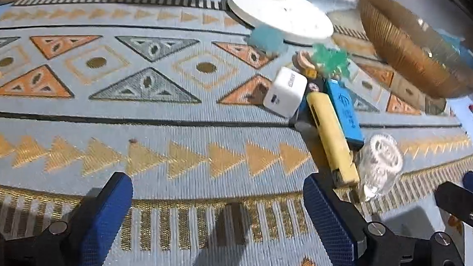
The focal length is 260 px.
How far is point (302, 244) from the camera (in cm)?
13.4
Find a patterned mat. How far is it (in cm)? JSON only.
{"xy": [143, 129], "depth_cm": 17.1}
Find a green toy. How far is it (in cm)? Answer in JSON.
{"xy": [331, 60], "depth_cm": 25.1}
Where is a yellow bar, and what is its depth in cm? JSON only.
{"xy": [333, 141], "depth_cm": 17.5}
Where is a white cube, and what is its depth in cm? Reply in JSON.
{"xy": [284, 90], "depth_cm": 19.1}
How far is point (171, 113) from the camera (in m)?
0.185
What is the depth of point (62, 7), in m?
0.262
